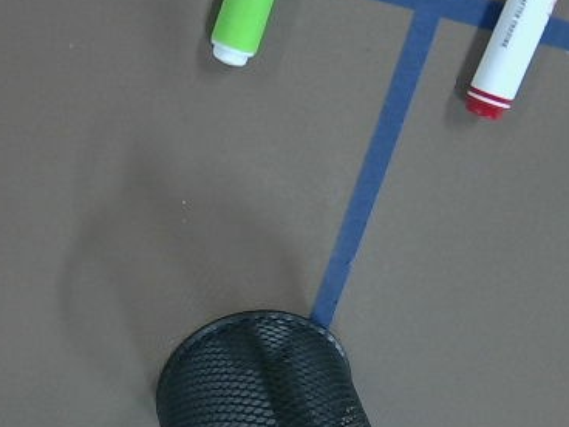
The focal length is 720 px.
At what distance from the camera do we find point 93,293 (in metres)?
0.274

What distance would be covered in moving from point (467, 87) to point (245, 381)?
0.443ft

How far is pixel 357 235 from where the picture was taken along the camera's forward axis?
0.941 ft

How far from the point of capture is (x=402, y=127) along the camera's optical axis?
0.272 m

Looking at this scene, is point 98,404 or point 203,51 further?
point 98,404

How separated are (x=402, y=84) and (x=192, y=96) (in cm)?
7.7

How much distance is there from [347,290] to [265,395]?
65mm

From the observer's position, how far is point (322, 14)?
248 millimetres

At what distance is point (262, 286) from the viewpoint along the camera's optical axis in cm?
28.8

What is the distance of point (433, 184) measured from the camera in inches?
11.20

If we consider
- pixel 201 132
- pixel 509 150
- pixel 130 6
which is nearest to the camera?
pixel 130 6

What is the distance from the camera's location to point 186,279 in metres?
0.280

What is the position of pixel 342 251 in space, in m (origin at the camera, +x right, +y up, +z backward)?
(0.023, -0.015, -0.288)

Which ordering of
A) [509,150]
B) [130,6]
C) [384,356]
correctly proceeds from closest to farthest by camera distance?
[130,6] → [509,150] → [384,356]

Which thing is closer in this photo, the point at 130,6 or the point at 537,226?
the point at 130,6

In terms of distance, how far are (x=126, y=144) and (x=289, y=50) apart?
0.220 feet

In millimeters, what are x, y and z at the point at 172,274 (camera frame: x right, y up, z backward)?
(-44, -24, -278)

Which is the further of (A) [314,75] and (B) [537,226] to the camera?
(B) [537,226]

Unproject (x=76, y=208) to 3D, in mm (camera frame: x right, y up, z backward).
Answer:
(-76, 2, -259)

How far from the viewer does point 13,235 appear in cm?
25.8

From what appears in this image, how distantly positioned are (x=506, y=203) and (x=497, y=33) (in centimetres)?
7.2

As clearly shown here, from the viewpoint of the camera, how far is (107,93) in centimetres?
24.4

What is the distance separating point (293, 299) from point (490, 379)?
0.104m
